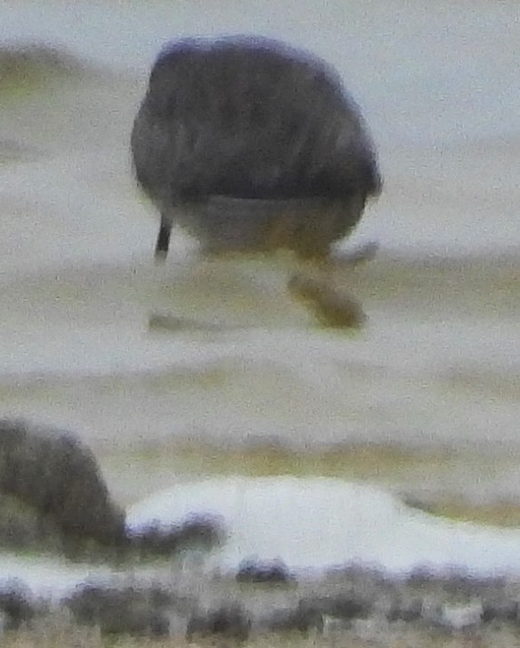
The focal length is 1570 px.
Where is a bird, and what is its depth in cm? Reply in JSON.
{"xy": [252, 148], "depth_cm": 69.9}
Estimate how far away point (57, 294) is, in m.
0.70
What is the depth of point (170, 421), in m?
0.70
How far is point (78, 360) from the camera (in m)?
0.70
